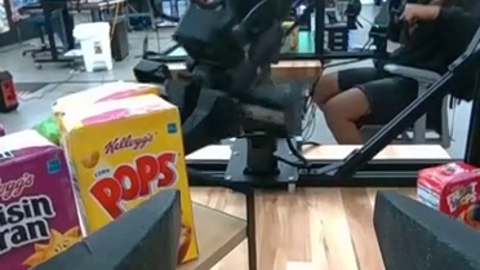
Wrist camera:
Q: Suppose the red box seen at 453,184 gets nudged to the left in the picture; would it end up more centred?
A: Yes.
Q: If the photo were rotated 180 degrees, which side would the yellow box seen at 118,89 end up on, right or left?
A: Right.
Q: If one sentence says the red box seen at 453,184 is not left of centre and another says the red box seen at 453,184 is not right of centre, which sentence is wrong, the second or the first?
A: The second.
